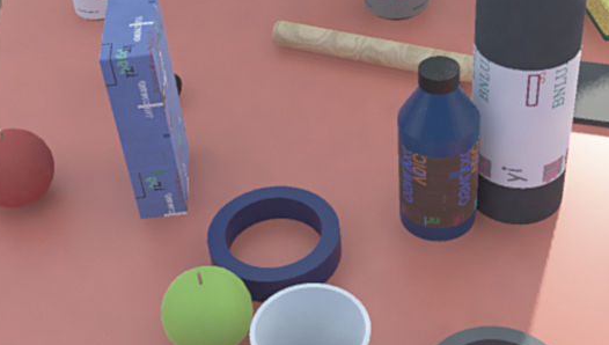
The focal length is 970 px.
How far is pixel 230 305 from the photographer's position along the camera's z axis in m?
0.67

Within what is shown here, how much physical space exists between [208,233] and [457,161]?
7.88 inches

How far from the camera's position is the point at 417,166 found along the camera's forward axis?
2.360 ft

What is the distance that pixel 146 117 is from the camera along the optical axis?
0.74m

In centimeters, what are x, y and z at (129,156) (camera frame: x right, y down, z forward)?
(-13.8, -1.2, 76.5)

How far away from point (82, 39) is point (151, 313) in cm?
39.9

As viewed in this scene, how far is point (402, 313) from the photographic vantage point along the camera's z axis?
714 mm

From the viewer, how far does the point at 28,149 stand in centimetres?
80.2

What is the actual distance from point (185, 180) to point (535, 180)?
0.949ft

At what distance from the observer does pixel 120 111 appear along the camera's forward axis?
0.73 metres

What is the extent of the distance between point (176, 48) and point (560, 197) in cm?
43.0

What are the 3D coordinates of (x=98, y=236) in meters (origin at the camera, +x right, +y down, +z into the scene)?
(-0.169, 0.053, 0.800)

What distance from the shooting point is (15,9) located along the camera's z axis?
1.08 m

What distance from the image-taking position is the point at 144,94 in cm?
72.6

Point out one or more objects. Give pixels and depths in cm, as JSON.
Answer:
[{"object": "bottle", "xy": [438, 154], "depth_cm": 70.5}]
